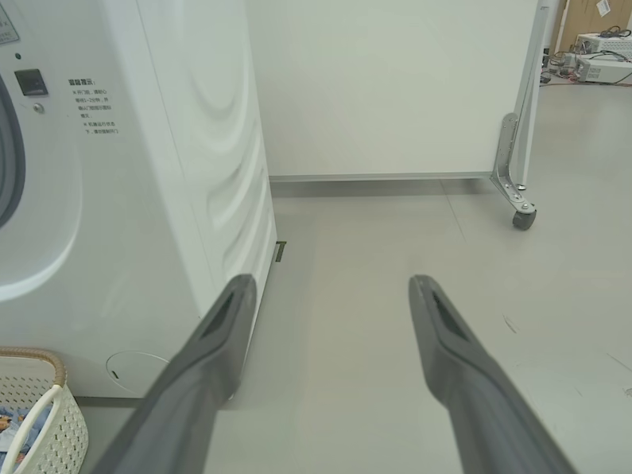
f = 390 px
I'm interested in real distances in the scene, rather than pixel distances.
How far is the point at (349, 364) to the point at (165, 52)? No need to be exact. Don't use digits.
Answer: Forty-eight centimetres.
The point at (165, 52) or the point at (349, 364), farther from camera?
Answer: The point at (349, 364).
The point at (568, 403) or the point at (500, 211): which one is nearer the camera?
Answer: The point at (568, 403).
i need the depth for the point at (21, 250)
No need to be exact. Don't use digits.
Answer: Forty-three centimetres.
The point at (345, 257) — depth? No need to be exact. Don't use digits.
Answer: Eighty-seven centimetres.
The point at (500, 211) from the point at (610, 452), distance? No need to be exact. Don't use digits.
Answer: Sixty-five centimetres.
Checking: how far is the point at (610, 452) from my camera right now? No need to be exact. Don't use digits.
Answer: Forty-six centimetres.
